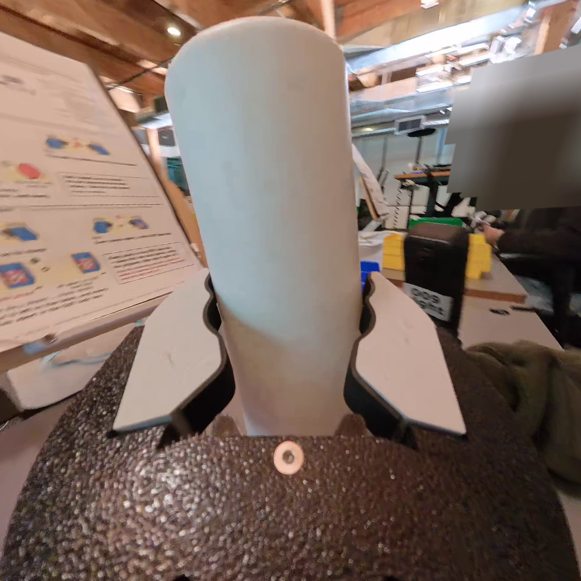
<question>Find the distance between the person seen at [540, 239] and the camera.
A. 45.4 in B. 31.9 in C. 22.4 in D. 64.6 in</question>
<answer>B. 31.9 in</answer>
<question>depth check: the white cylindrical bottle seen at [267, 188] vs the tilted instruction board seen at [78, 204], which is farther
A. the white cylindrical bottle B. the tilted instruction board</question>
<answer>B. the tilted instruction board</answer>
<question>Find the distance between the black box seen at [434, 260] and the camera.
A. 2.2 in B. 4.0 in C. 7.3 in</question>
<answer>C. 7.3 in</answer>
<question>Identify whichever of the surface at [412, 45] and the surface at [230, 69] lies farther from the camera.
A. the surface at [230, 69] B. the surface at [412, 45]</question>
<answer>B. the surface at [412, 45]</answer>
